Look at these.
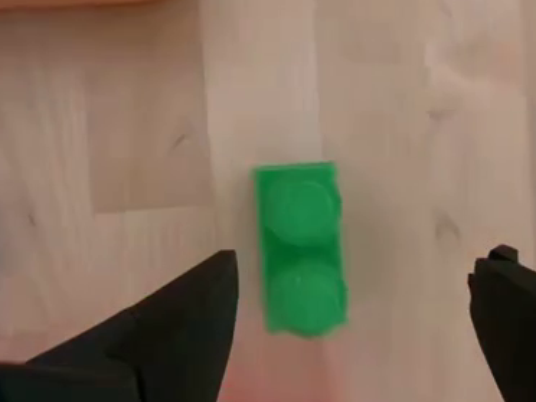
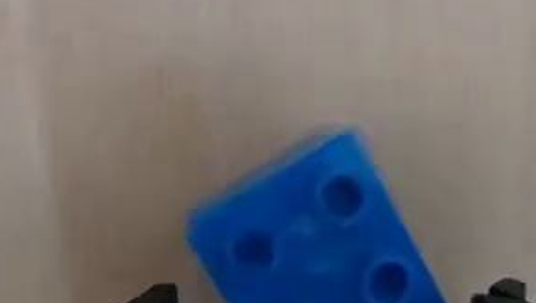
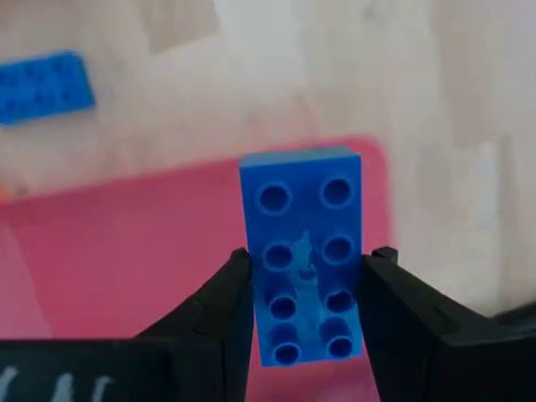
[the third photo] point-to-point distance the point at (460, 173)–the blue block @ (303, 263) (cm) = 23.0
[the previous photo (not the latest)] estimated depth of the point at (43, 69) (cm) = 10.3
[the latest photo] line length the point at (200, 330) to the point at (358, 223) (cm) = 5.0
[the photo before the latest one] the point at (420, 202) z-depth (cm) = 11.4
